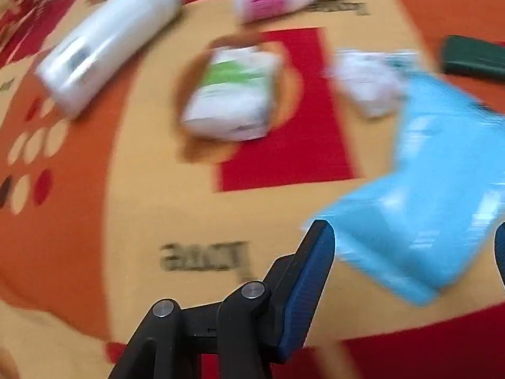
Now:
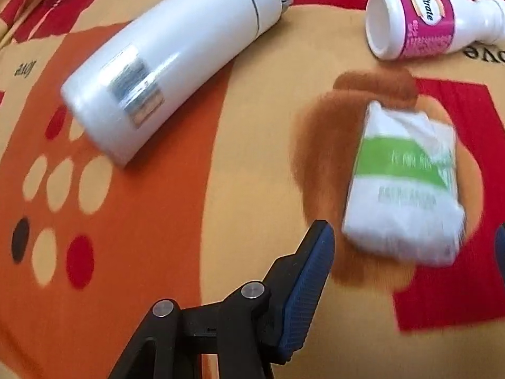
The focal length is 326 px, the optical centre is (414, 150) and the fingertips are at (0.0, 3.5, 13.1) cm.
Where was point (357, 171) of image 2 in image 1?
[198, 86]
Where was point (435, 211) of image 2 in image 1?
[238, 99]
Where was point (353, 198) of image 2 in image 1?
[192, 102]
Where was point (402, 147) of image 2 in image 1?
[227, 66]
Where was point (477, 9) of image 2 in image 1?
out of view
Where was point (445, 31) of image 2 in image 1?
out of view
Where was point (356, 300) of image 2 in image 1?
[194, 171]
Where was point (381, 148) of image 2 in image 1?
[214, 70]
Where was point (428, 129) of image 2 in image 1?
[251, 54]
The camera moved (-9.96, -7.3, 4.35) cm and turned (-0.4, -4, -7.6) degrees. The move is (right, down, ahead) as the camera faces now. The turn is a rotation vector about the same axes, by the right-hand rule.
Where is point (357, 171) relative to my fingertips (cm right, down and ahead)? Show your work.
Match in image 1: (198, 86)
Lens distortion: too large to triangulate
Depth ~ 15.1 cm
Right of the camera = (x - centre x) * depth / focal length = (357 - 414) * 15.1 / 326 = -2.6 cm
Down from the camera = (y - centre y) * depth / focal length = (171 - 150) * 15.1 / 326 = 1.0 cm
Offset = (right, down, depth) - fingertips = (-2.6, 1.0, 15.1) - (0.0, 3.5, 13.1) = (-2.6, -2.5, 2.0) cm
Between the fingers? no
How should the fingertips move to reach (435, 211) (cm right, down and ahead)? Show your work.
Match in image 1: (238, 99)
Lens distortion: too large to triangulate
Depth ~ 14.3 cm
Right of the camera = (x - centre x) * depth / focal length = (435 - 414) * 14.3 / 326 = 0.9 cm
Down from the camera = (y - centre y) * depth / focal length = (211 - 150) * 14.3 / 326 = 2.7 cm
Offset = (right, down, depth) - fingertips = (0.9, 2.7, 14.3) - (0.0, 3.5, 13.1) = (0.9, -0.8, 1.2) cm
Between the fingers? maybe
